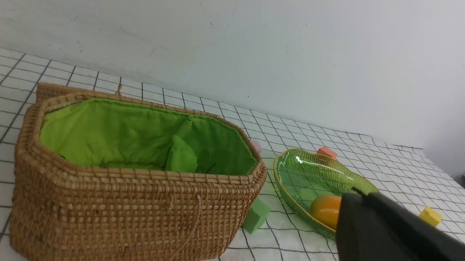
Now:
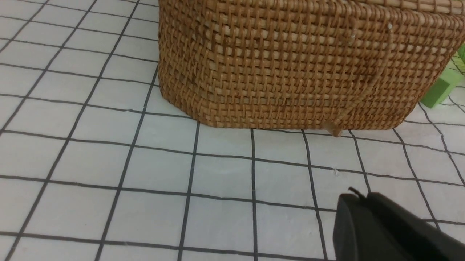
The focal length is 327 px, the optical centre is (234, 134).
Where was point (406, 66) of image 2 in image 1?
[216, 217]
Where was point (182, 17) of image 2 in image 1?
[34, 192]
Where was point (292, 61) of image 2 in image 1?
[127, 222]
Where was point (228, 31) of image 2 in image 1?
[71, 207]
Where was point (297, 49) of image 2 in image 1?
[130, 214]
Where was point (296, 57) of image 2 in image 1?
[130, 219]
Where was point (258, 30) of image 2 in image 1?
[97, 205]
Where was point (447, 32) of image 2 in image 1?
[239, 196]
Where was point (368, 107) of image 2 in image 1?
[194, 245]
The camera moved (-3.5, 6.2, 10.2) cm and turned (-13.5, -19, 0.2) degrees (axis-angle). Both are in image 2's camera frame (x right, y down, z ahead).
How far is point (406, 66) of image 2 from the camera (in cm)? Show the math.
In image 1: (216, 217)
Lens distortion: small
Without the rotation = (216, 217) rotated by (13.5, 19, -0.2) degrees = (326, 139)
Disparity in x = 326 - 406 = -80 px
Pixels from centre = 326 - 234 = 92 px
Depth = (focal length × move right - pixels from centre × move ahead) / disparity = (327 × (-3.5) - 92 × 10.2) / (-80) = (-1144.5 - 938.4) / (-80) = -2082.9 / (-80) = 26.0 cm
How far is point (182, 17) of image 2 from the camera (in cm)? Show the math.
In image 1: (34, 192)
Lens distortion: small
Without the rotation = (34, 192) rotated by (13.5, 19, -0.2) degrees = (164, 112)
Disparity in y = 112 - 17 = 95 px
Pixels from centre = 112 - 134 = -22 px
Depth = (focal length × move down - pixels from centre × move ahead) / disparity = (327 × 6.2 - (-22) × 10.2) / 95 = (2027.4 - (-224.4)) / 95 = 2251.8 / 95 = 23.7 cm
